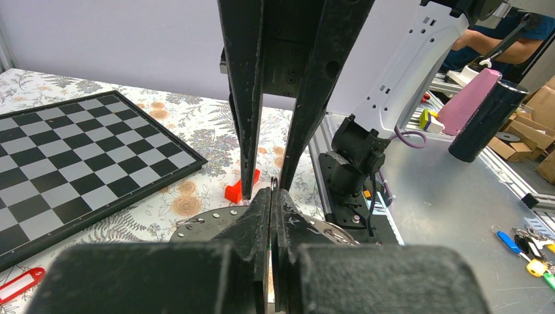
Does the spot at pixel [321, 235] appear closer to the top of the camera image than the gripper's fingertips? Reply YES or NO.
NO
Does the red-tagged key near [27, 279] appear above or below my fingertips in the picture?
below
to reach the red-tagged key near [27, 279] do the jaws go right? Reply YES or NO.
NO
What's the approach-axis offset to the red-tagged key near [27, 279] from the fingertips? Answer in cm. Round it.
2
